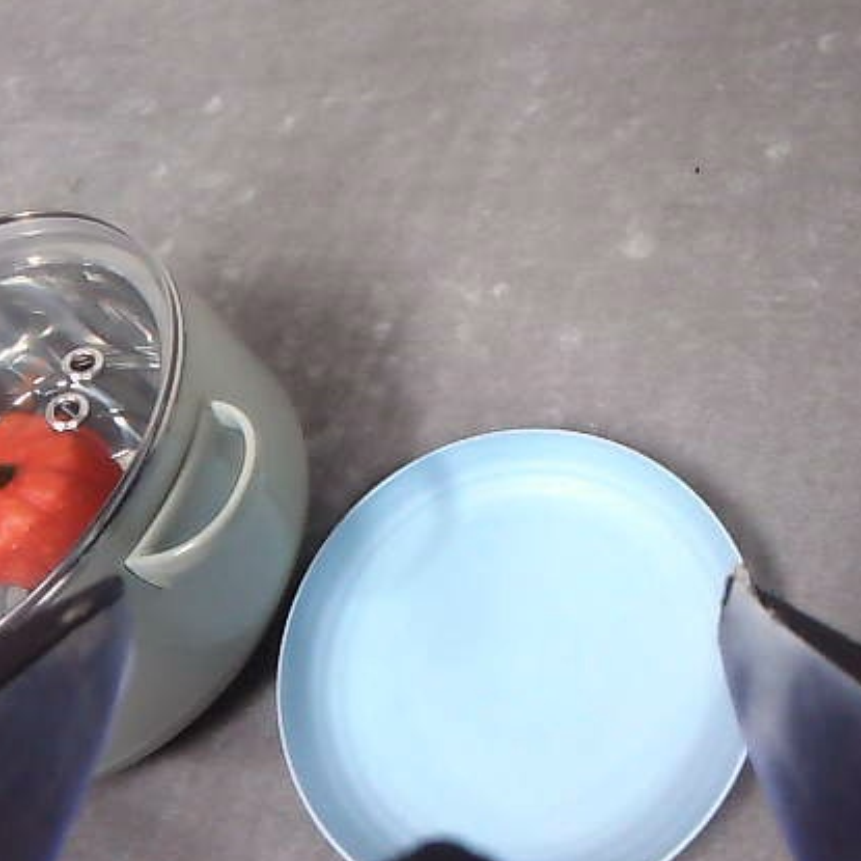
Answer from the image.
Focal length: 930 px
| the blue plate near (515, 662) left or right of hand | right |
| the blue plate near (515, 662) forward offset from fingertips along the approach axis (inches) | 8 |
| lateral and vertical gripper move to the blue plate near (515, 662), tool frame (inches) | right 1, then down 7 |
